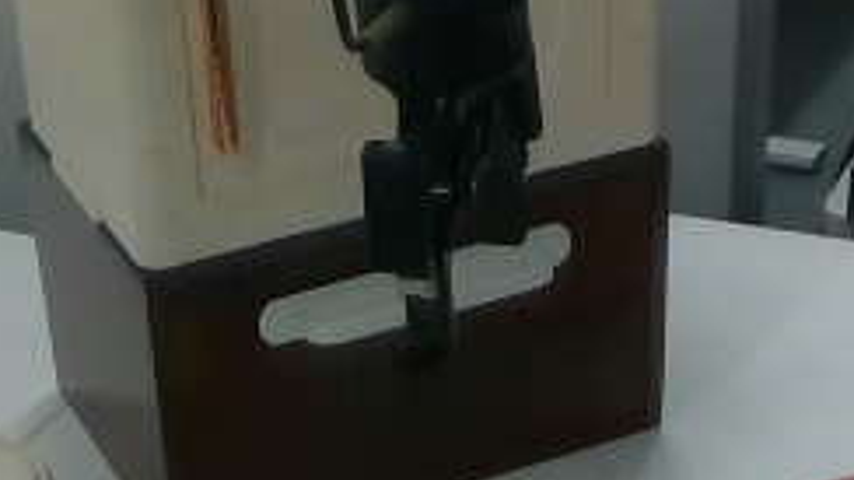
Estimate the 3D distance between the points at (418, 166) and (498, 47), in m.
0.06
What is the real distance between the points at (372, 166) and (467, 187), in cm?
5.3
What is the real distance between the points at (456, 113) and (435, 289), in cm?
7.8
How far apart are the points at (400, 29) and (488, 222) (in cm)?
15.6
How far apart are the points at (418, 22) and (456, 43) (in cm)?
1.9
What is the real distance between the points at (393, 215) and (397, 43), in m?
0.07
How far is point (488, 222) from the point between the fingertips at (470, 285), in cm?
4.6
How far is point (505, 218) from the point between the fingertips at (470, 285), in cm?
4.6
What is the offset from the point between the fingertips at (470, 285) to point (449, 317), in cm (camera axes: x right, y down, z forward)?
-1.4, 1.7, -4.6
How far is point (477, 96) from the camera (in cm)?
95.6
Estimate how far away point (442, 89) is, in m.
0.92
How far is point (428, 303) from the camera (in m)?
0.95
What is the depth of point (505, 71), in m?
0.92
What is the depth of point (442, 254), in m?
0.94
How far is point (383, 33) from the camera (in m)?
0.91
